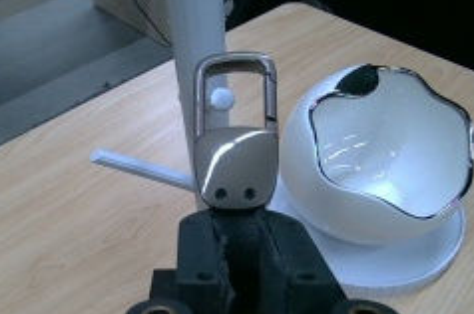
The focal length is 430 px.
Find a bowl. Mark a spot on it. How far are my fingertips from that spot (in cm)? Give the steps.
Where the fingertips would meet: at (232, 247), depth: about 11.2 cm
Bowl: at (377, 150), depth: about 35.2 cm
Ahead = object depth - fingertip depth = 35.2 - 11.2 = 24.0 cm
Right of the fingertips: about 14.2 cm
Down from the fingertips: about -6.6 cm
Distance = sqrt(ahead^2 + right^2 + down^2) = sqrt(24.0^2 + 14.2^2 + (-6.6)^2) = 28.7 cm
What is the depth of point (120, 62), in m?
1.59
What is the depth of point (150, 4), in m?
1.59
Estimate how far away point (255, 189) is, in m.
0.12
